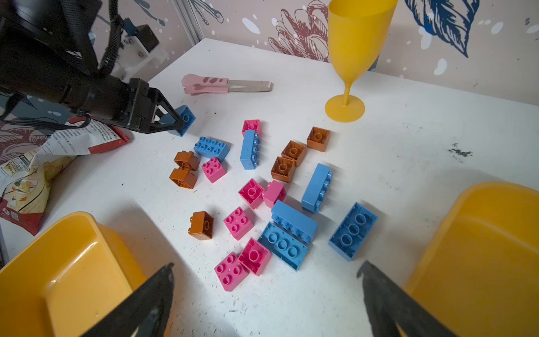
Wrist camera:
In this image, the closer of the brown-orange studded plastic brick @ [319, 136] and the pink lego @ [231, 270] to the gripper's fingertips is the pink lego.
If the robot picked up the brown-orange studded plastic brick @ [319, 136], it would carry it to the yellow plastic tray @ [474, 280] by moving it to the right in the frame.
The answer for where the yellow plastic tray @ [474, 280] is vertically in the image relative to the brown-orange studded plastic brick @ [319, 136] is down.
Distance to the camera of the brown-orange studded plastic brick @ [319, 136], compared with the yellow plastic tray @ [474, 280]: farther.
